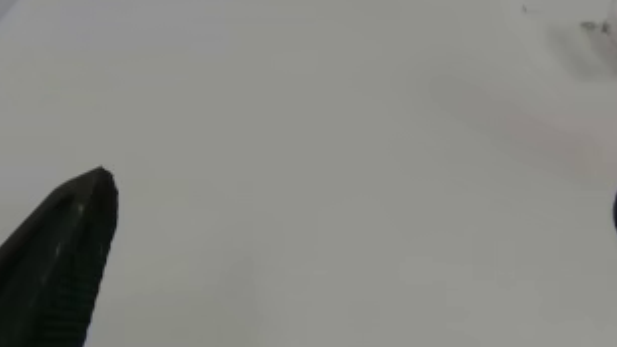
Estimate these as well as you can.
what is distance of the spot at pixel (404, 159) to the camera
Give it in cm. Roughly is fine. Write numbers in words.
Thirty-eight centimetres
distance from camera to the spot at pixel (378, 267)? Give it in cm. Roughly is fine. Write numbers in words.
Thirty-one centimetres
In three-dimensional space, how far apart are the spot at pixel (417, 331) and the spot at pixel (378, 267)? Give it in cm. Roughly is fine. Write numbers in words.
Four centimetres
Camera distance of the spot at pixel (366, 165)? Give it in cm. Roughly is fine. Write numbers in words.
Thirty-seven centimetres
Has the spot at pixel (312, 315) got more than 10 centimetres of space between it and the camera? Yes or no?
Yes
